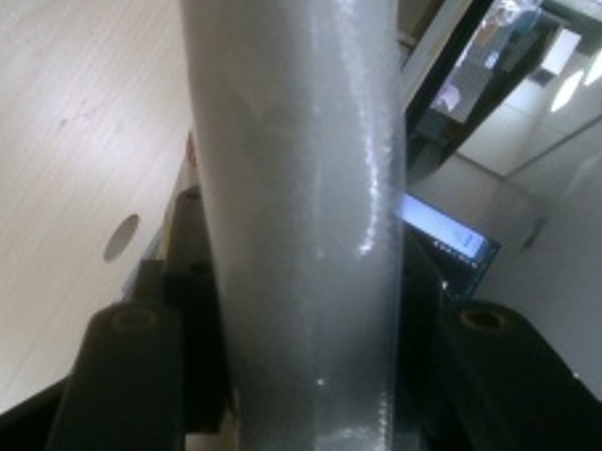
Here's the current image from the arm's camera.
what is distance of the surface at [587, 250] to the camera approximately 378.5 centimeters
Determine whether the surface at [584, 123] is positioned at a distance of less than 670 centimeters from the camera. yes
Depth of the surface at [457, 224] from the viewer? approximately 406.0 centimeters
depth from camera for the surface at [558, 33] approximately 362.0 centimeters
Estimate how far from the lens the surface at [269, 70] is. approximately 6.2 centimeters
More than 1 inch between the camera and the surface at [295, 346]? yes
